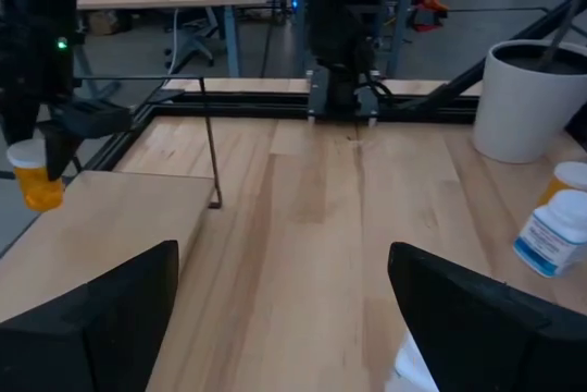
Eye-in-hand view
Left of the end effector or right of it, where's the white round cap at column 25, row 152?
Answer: Left.
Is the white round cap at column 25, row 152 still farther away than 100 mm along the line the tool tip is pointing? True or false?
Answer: True.
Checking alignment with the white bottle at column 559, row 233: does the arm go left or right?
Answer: Right.
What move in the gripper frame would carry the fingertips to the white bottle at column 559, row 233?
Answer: Right 281 mm; down 91 mm; forward 211 mm.
